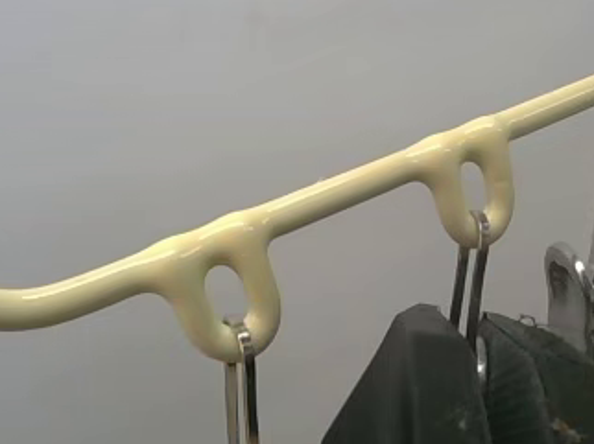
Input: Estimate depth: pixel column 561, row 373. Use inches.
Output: 3.0in
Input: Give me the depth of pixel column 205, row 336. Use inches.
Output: 4.1in
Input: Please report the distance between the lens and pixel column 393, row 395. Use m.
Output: 0.073m
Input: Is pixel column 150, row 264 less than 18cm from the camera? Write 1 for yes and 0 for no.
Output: 1
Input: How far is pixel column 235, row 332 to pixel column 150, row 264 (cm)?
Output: 1.7cm
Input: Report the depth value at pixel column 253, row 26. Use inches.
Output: 31.2in
